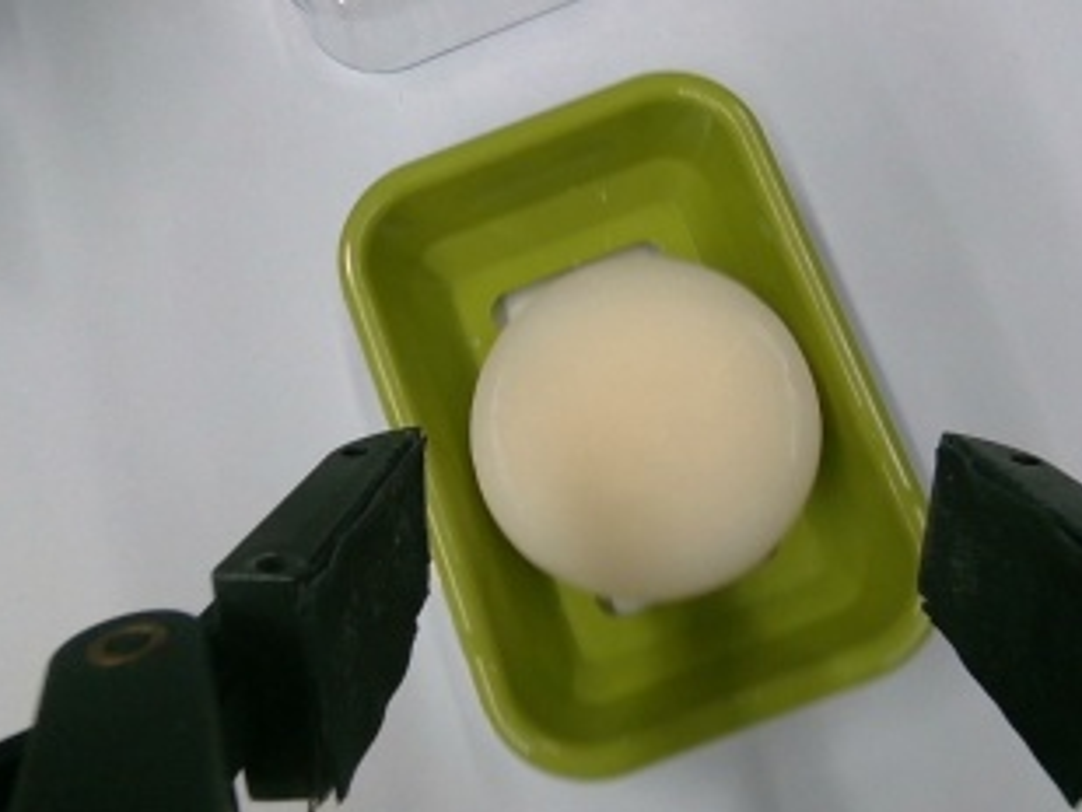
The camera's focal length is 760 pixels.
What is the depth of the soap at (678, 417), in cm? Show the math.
True span ≈ 6.5 cm
Edge pixels: (482, 483), (811, 373)
Span in the image = sqrt((811 - 482)^2 + (483 - 373)^2) = 347 px
Depth = focal length * true span / span in the image = 760 * 6.5 / 347 = 14.2 cm
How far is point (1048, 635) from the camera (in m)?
0.07
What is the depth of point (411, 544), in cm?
8.9
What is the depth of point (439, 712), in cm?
18.0
